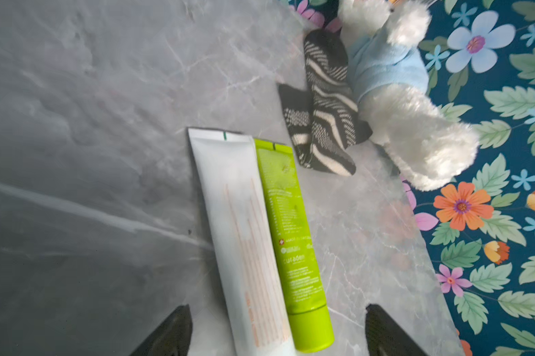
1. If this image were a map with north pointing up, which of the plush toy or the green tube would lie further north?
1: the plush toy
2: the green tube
1
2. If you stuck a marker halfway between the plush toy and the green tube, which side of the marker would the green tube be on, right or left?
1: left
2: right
1
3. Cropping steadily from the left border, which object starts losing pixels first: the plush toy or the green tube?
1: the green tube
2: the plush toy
1
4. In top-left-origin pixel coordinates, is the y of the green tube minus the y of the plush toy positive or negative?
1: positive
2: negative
1
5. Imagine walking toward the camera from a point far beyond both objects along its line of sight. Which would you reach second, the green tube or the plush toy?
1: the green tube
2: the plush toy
1
